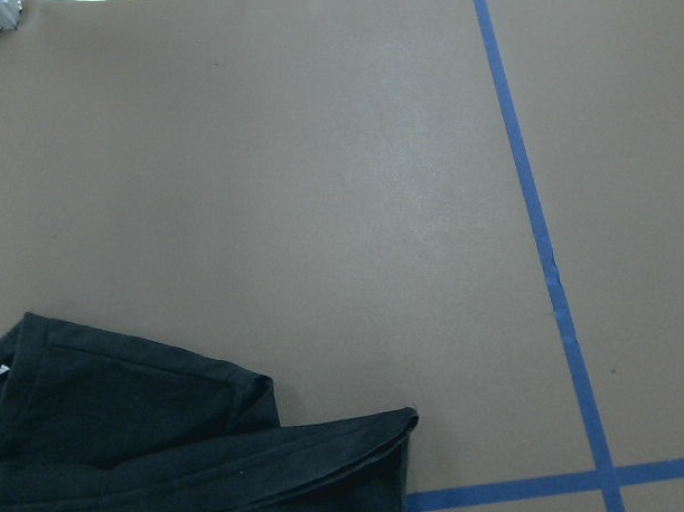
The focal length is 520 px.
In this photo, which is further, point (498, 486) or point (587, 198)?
point (587, 198)

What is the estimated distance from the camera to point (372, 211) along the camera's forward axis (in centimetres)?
35.1

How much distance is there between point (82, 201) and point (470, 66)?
300mm

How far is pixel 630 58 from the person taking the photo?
39.4 centimetres

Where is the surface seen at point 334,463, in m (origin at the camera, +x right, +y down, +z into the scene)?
(-0.004, 0.114, 0.284)

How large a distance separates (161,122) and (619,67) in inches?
13.67

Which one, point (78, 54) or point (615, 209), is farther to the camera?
point (78, 54)

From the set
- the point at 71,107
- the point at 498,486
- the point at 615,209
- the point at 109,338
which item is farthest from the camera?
the point at 71,107

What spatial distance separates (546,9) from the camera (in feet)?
1.359

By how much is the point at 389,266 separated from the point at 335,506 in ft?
0.473

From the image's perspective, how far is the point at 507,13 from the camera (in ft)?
1.356

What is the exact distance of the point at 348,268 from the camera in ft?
1.100

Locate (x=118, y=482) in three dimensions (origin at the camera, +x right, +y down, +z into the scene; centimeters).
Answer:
(-12.5, 12.6, 29.0)

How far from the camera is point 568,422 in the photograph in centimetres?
29.7

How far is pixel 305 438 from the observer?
29.1 cm

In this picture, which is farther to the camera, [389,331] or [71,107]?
[71,107]

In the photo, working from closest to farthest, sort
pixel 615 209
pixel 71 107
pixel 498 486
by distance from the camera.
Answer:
pixel 498 486
pixel 615 209
pixel 71 107

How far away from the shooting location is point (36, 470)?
0.293 meters

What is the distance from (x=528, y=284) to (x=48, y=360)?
0.977 ft

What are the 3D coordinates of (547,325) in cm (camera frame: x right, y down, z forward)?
(12.7, 4.3, 31.9)

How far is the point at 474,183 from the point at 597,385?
14.9cm

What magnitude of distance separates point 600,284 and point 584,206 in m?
0.056

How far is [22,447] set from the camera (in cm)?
29.8
